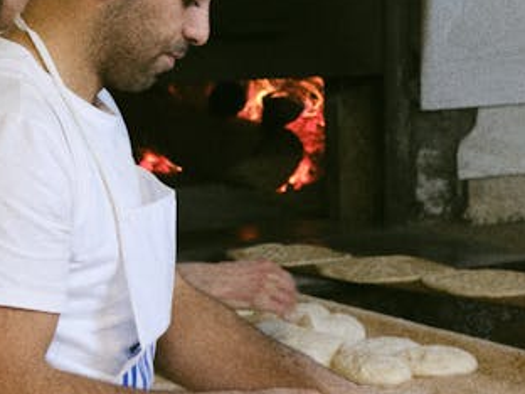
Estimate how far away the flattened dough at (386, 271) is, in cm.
386.7
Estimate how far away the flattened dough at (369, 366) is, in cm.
262.7
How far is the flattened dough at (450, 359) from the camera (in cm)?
264.6
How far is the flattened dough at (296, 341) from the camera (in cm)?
285.0
